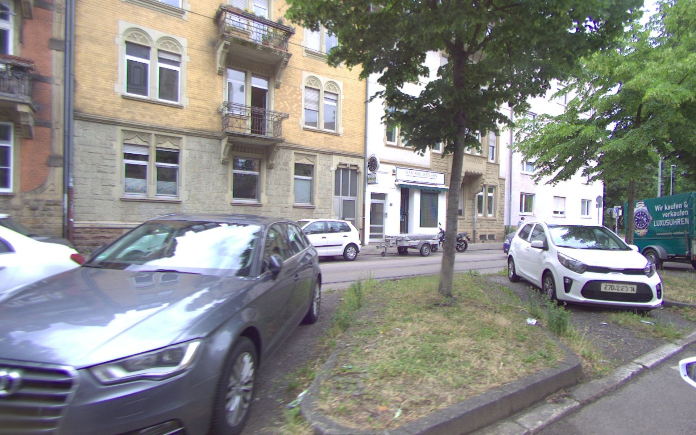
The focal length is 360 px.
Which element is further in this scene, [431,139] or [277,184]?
[277,184]

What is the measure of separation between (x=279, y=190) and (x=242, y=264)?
1278 centimetres

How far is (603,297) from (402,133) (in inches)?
162

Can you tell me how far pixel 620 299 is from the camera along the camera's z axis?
563 centimetres

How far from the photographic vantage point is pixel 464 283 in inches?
274

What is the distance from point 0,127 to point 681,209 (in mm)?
22979

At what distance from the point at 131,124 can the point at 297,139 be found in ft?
21.0

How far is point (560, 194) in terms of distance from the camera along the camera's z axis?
96.6 feet

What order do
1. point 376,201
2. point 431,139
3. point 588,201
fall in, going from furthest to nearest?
point 588,201 > point 376,201 > point 431,139

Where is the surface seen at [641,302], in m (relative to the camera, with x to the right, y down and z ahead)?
(4.59, 1.25, 5.63)

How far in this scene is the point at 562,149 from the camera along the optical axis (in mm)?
9525

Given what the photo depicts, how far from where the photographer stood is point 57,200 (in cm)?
1130

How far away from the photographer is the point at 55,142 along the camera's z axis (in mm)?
11259

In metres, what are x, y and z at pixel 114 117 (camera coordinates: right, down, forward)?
(-8.08, -3.37, 12.22)

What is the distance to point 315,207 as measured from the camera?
16.7 metres

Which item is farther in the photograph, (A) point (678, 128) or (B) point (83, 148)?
(B) point (83, 148)

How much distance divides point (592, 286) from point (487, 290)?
1607mm

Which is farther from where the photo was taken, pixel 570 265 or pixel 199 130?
pixel 199 130

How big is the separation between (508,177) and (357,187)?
12811 millimetres

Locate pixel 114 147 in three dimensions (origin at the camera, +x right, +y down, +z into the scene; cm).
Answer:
(-814, -239, 1230)

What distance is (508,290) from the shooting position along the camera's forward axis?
638 cm

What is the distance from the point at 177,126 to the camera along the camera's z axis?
43.6 ft

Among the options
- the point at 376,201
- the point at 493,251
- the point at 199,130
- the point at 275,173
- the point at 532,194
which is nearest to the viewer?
the point at 199,130
